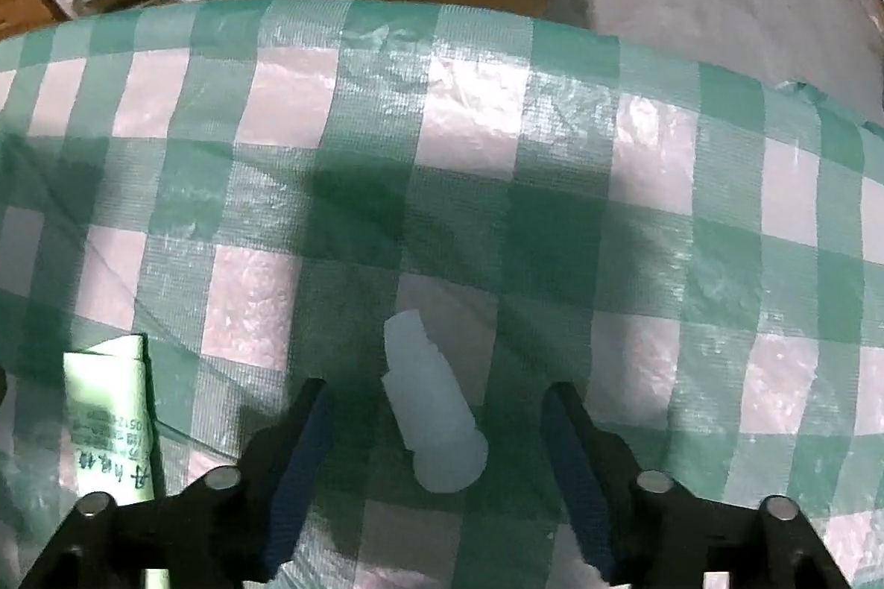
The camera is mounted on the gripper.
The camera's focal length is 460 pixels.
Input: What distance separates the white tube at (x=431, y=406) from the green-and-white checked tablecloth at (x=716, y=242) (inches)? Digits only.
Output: 4
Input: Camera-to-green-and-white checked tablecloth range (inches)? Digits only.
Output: 5
